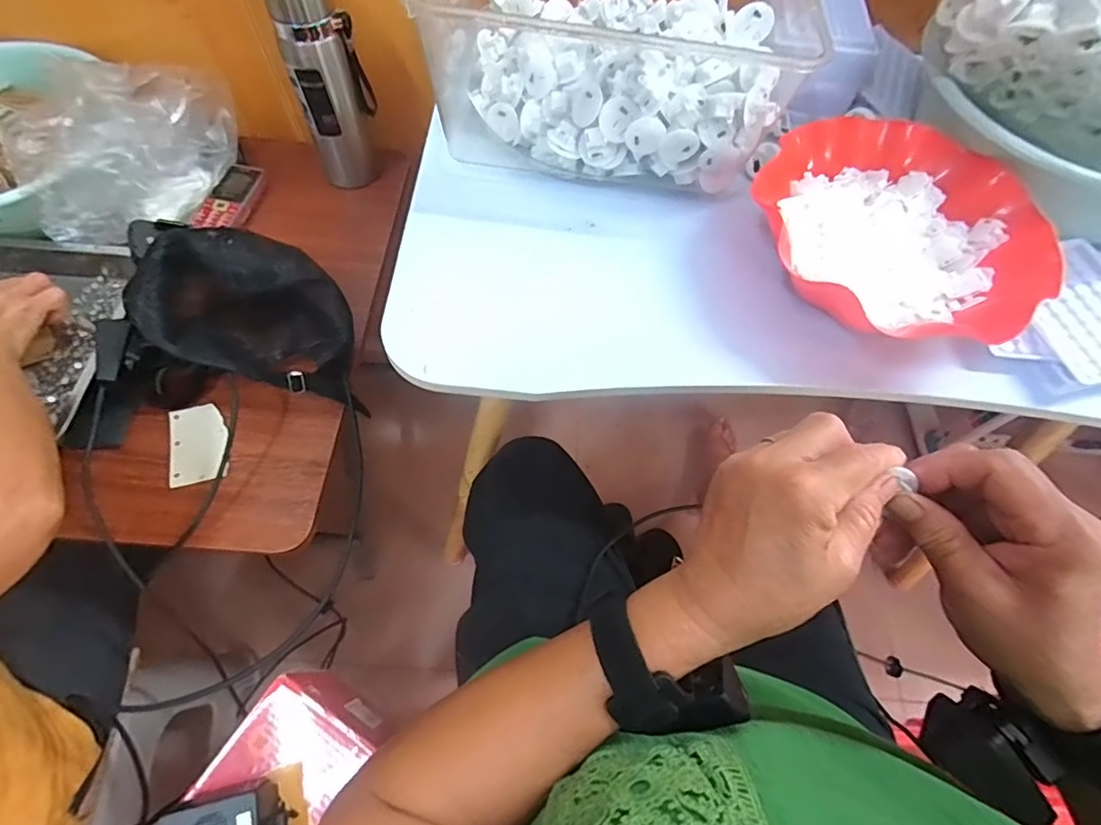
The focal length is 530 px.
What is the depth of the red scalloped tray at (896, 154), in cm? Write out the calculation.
Edges: (768, 225), (1054, 227)
True span ≈ 23.3 cm
Span in the image = √((1054 - 768)² + (227 - 225)²) = 286 px
Depth = focal length · true span / span in the image = 530 · 23.3 / 286 = 43.2 cm
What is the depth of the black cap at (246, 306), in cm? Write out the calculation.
Edges: (130, 226), (368, 416)
True span ≈ 29.9 cm
Span in the image = √((368 - 130)² + (416 - 226)²) = 305 px
Depth = focal length · true span / span in the image = 530 · 29.9 / 305 = 52.0 cm
